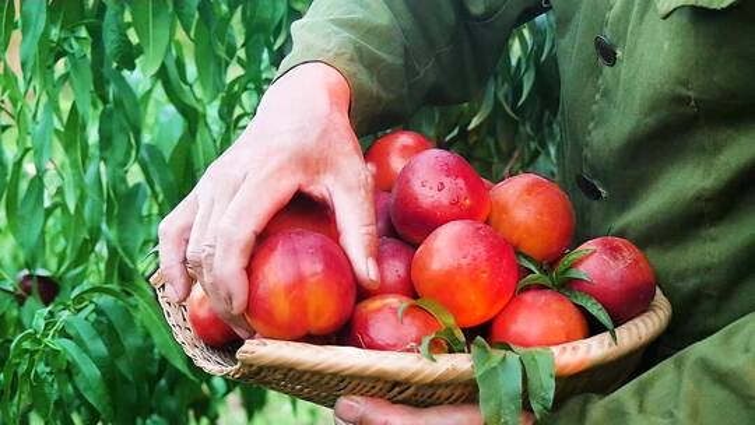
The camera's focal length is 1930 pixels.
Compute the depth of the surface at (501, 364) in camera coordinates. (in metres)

1.270 metres

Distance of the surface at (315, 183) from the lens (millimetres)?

1373 millimetres

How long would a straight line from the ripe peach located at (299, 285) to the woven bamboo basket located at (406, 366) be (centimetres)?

10.6 centimetres

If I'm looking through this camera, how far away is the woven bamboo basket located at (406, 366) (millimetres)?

1254 millimetres

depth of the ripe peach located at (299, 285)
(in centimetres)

131.4 centimetres

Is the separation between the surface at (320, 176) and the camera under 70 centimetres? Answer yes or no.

no

